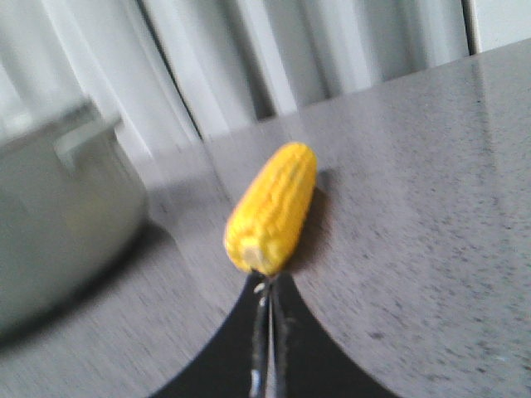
The breadth of the corn is about 4.9 cm.
